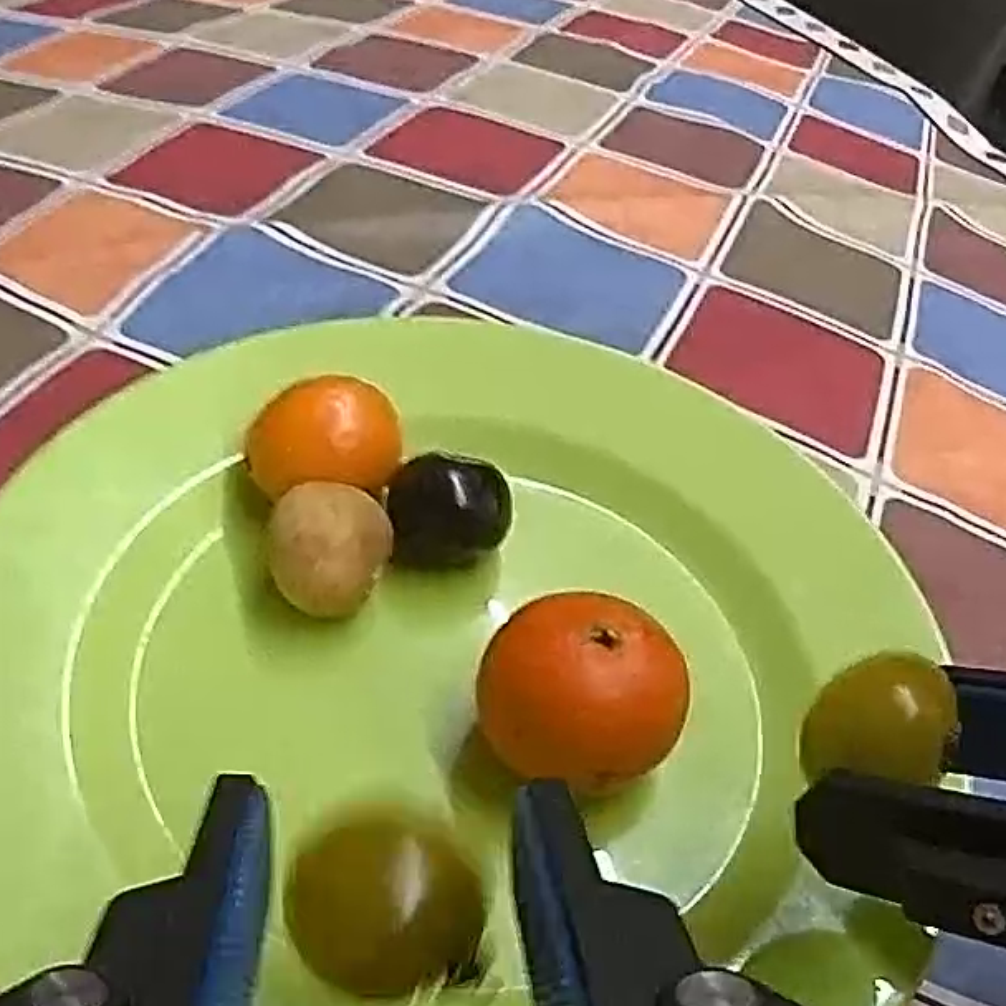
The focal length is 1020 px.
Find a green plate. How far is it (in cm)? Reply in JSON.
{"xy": [71, 682], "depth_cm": 19.7}
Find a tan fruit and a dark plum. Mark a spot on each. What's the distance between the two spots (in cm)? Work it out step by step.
Tan fruit: pixel (326, 550), depth ≈ 20.5 cm
Dark plum: pixel (449, 507), depth ≈ 22.1 cm
Offset in the image plane ≈ 2.7 cm
Depth offset = 22.1 - 20.5 = 1.6 cm
Total distance = √(offset in the image plane² + depth offset²) = √(2.7² + 1.6²) = 3.1 cm
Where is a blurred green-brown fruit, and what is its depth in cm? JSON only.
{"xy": [384, 907], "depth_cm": 11.0}
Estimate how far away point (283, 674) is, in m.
0.21
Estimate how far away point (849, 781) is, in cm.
13.2
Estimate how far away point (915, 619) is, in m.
0.21
